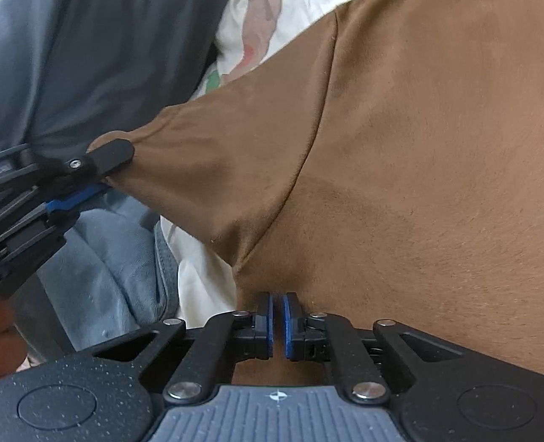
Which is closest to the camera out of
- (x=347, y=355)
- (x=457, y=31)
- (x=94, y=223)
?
(x=347, y=355)

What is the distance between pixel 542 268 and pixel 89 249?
1.022ft

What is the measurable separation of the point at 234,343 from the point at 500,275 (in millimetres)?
103

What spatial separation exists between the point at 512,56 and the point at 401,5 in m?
0.103

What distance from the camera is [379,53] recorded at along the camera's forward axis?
186mm

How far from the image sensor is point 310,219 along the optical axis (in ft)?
0.573

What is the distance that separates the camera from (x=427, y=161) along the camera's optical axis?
5.57 inches

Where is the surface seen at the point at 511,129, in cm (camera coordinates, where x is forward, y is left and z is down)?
(11.5, -11.5, -4.5)

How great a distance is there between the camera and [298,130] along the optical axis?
0.208 m

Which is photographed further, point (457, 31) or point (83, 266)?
point (83, 266)

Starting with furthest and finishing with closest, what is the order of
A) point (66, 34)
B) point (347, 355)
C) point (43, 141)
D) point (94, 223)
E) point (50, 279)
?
point (43, 141) > point (66, 34) > point (94, 223) > point (50, 279) > point (347, 355)

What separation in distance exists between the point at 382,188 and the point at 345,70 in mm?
99

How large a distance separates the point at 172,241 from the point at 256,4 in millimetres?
289

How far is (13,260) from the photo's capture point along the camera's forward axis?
0.134 metres

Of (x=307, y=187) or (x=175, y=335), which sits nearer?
(x=175, y=335)

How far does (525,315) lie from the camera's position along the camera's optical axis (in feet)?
0.281

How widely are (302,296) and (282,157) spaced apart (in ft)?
0.312

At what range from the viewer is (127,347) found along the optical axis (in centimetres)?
7.5

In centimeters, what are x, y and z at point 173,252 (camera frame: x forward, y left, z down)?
(25.1, 8.2, 2.6)

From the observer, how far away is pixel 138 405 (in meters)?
0.049

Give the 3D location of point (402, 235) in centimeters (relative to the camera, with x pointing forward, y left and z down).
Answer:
(13.6, -6.0, 0.7)

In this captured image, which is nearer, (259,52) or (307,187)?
(307,187)

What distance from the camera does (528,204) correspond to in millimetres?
100
